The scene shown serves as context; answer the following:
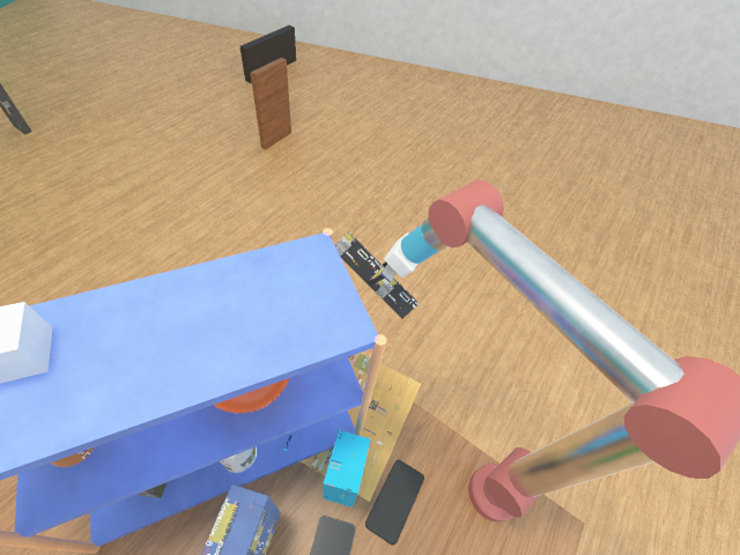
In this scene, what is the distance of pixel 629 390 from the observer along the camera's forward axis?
0.413 metres

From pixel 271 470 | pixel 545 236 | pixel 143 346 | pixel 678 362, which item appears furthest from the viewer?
pixel 545 236

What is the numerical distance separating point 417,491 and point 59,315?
70.1cm

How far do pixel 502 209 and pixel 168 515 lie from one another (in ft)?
2.649

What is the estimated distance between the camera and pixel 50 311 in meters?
0.492

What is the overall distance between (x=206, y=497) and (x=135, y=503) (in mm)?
127

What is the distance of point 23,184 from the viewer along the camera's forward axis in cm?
205.3

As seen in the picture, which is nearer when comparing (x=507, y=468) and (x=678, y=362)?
(x=678, y=362)

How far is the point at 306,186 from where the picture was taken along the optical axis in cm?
224.0

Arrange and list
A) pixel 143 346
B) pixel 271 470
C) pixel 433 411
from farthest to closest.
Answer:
pixel 433 411
pixel 271 470
pixel 143 346

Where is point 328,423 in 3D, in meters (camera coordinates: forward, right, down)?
(0.873, -0.089, 0.318)

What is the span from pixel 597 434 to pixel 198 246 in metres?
1.837

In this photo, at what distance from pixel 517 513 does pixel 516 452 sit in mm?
99

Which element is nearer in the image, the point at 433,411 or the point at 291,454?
the point at 291,454

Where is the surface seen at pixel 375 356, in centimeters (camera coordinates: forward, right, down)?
(53.6, 0.7, 10.6)

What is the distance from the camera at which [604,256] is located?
7.002ft

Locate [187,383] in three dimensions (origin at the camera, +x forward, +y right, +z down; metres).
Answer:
(0.456, -0.207, 0.120)

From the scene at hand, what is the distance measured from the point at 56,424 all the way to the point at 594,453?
23.88 inches

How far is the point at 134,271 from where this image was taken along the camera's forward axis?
1805mm

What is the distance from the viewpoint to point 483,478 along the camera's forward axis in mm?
823

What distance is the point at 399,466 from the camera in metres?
0.846

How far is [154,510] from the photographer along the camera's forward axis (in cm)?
75.0

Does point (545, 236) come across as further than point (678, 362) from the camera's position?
Yes
